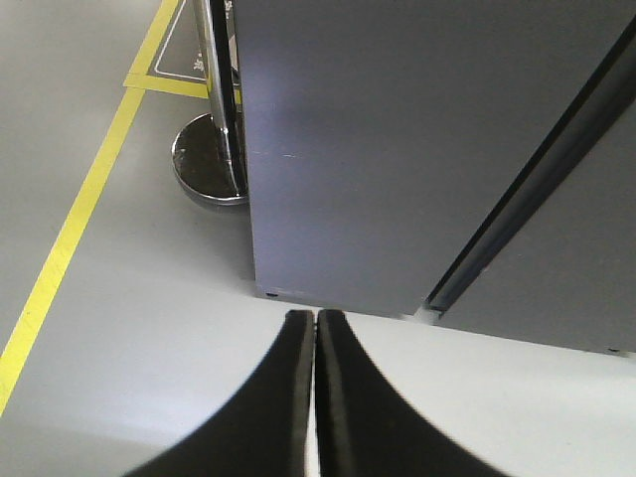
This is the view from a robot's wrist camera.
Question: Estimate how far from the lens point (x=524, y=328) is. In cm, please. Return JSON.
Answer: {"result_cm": 109.1}

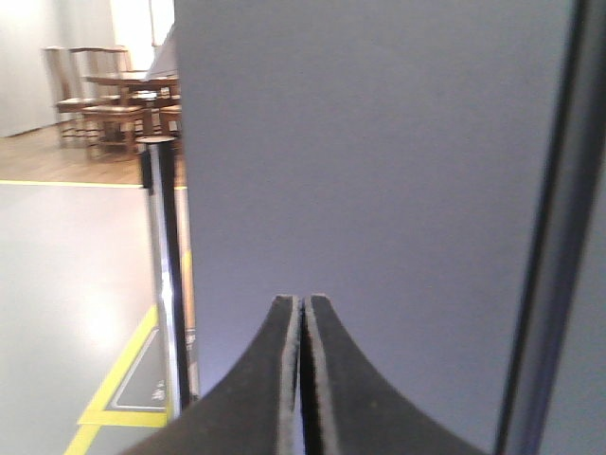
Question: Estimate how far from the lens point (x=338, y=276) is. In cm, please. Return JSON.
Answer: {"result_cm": 58.6}

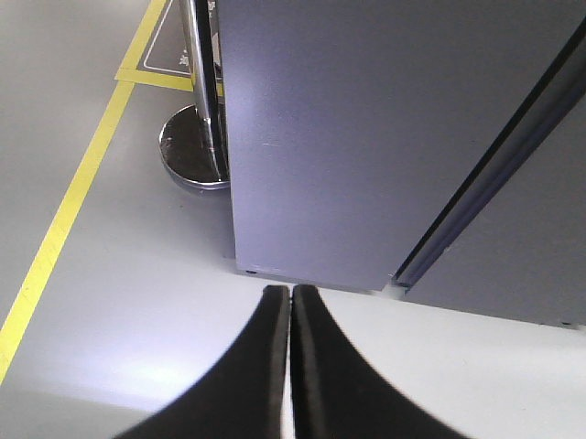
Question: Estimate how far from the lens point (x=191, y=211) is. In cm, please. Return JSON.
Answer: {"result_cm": 128.7}

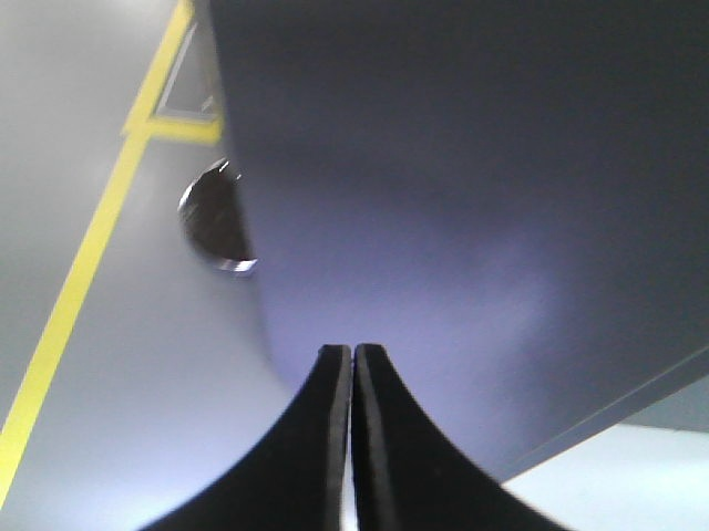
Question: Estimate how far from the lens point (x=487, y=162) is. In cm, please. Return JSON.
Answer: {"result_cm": 32.9}

